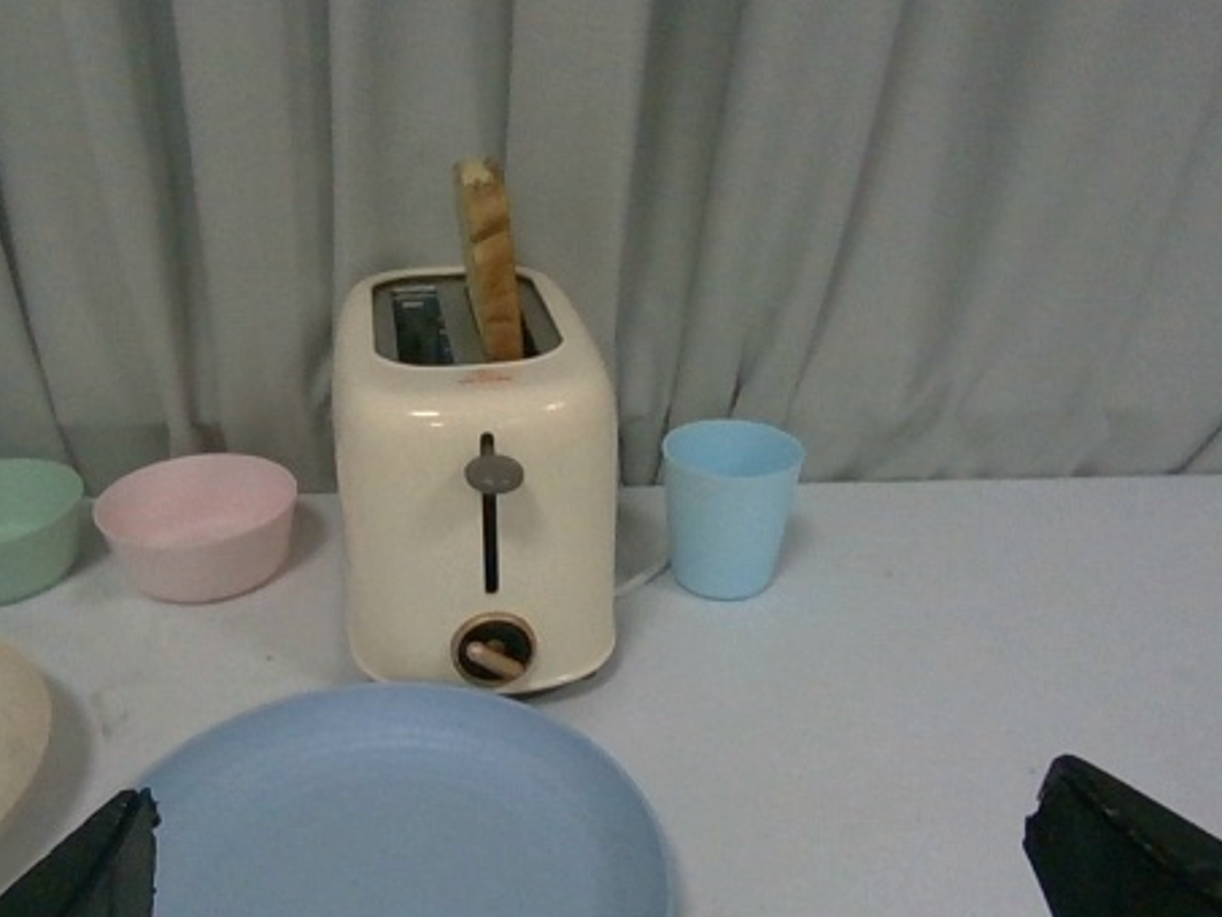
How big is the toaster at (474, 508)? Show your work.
True span ≈ 18.9 cm
Opposite edges: (474, 314), (474, 683)
Apparent span = 683 - 314 = 369 px
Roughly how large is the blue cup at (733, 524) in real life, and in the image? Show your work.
True span ≈ 10.3 cm
Opposite edges: (733, 419), (733, 597)
Apparent span = 597 - 419 = 178 px
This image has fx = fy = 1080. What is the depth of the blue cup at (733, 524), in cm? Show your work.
Distance = focal length * true span / apparent span = 1080 * 10.3 / 178 = 62.5 cm
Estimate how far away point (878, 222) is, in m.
0.615
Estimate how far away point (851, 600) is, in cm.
60.6
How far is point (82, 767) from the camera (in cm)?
49.7
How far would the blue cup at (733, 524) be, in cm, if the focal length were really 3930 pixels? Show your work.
Distance = focal length * true span / apparent span = 3930 * 10.3 / 178 = 227.4 cm
